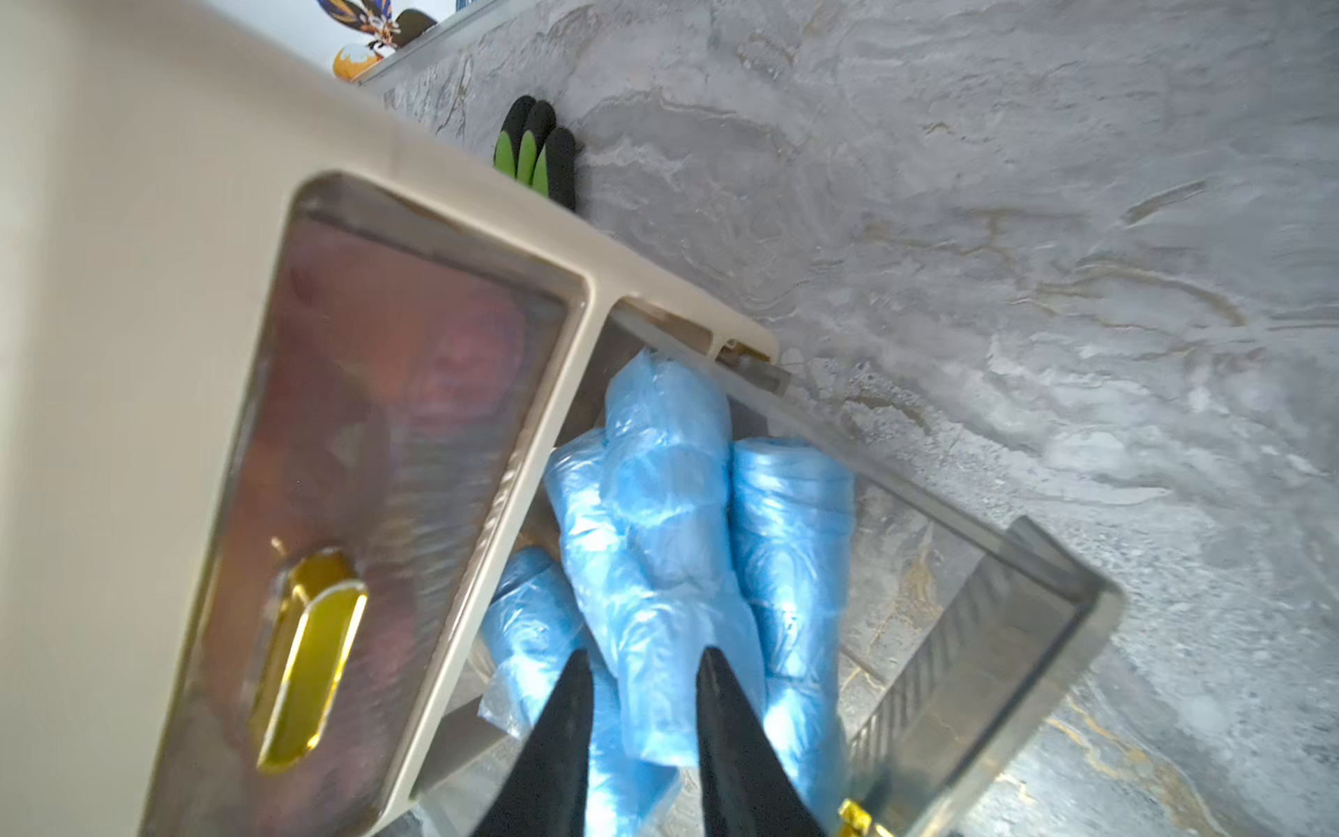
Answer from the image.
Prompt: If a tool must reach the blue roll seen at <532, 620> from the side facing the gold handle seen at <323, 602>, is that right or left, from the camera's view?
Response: Left.

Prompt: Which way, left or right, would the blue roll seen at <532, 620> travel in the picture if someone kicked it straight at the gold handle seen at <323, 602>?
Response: Left.

